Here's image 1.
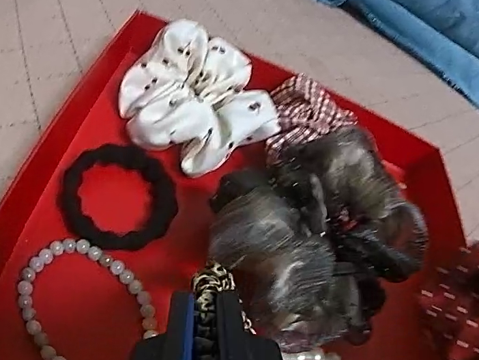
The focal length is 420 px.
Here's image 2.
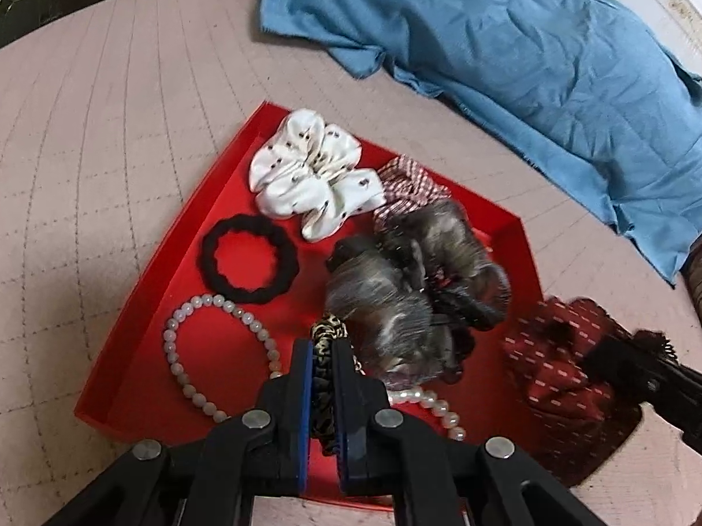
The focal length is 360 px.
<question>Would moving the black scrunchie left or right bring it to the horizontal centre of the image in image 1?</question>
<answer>right</answer>
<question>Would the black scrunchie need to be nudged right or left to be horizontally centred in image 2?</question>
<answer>right</answer>
